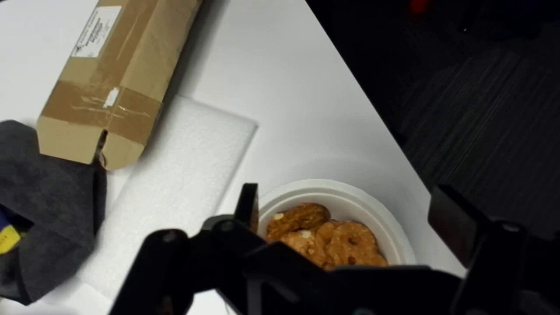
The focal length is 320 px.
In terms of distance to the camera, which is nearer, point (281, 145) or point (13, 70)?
point (281, 145)

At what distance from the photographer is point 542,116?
3.580ft

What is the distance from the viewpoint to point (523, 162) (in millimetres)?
1061

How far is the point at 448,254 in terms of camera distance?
0.291 m

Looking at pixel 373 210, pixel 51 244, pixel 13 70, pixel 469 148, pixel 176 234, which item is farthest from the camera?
pixel 469 148

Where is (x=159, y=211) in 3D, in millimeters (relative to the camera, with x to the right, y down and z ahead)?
(-134, 58, 352)

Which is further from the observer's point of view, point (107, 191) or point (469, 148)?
point (469, 148)

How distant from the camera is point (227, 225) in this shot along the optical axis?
11.5 centimetres

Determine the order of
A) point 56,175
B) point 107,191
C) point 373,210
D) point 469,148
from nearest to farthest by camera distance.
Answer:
point 373,210
point 56,175
point 107,191
point 469,148

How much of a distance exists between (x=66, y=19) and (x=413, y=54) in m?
1.151

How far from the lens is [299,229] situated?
0.979 ft

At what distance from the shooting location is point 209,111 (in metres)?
0.381

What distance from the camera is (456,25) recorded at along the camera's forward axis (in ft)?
4.123

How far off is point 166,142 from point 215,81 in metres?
0.099

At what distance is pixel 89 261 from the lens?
0.347 meters

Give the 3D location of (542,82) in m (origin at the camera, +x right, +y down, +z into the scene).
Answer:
(0.912, -0.266, 1.125)

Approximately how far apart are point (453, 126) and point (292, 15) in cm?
94.0

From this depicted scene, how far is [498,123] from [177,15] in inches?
44.93

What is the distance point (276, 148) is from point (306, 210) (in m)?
0.097

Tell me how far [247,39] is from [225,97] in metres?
0.087

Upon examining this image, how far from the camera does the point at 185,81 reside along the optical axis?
1.358 feet

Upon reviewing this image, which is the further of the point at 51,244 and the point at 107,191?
the point at 107,191

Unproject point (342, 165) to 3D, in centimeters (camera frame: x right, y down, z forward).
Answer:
(6.3, 0.7, 33.9)
